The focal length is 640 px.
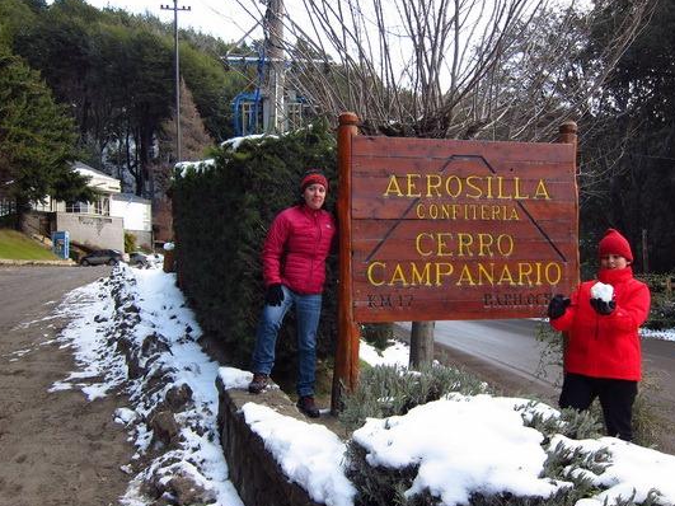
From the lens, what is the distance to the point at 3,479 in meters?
4.42

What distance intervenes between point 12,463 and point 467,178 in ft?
12.7

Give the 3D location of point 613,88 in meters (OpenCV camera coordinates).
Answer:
(8.66, -5.17, 20.14)

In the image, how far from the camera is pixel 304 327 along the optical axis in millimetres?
4354

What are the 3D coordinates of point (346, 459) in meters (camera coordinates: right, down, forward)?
(0.04, 0.85, 2.64)

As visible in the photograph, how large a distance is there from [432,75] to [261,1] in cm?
149

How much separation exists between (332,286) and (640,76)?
1964 centimetres

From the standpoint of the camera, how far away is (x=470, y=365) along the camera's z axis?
10.4 metres

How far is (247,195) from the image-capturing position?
193 inches

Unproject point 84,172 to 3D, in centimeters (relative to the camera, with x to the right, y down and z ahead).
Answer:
(-1871, -597, 4793)

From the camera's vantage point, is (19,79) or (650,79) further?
(19,79)

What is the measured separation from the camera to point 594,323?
3607 mm

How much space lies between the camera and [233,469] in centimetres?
408

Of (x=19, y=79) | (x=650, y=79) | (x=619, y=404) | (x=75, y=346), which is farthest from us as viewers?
(x=19, y=79)

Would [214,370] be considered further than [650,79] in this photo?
No

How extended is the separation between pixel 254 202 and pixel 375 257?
1260 millimetres

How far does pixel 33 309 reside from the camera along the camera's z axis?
1228 centimetres

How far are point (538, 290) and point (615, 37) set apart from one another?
284 centimetres

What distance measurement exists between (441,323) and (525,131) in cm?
1066

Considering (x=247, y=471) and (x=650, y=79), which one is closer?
(x=247, y=471)

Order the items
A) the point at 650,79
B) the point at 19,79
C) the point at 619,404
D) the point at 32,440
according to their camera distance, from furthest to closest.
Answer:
the point at 19,79
the point at 650,79
the point at 32,440
the point at 619,404

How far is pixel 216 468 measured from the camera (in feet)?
13.9

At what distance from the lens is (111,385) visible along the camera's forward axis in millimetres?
6713
